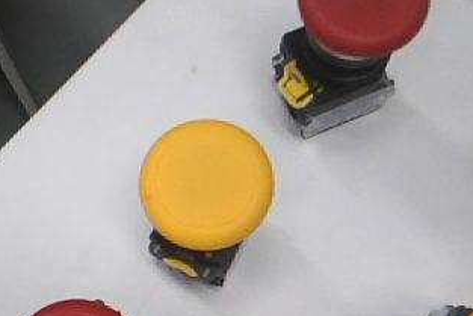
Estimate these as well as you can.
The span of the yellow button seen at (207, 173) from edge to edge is 37 mm.
